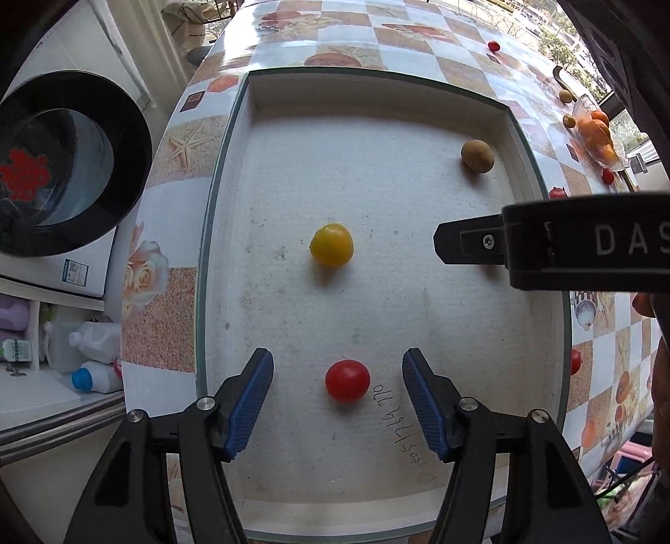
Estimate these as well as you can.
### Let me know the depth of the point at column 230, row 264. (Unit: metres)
0.139 m

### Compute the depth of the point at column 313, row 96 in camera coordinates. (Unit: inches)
6.1 in

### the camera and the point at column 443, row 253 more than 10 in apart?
no

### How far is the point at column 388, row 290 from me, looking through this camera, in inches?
5.6 in

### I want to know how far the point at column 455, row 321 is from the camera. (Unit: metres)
0.141 m

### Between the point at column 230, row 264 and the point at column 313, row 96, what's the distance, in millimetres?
137 mm

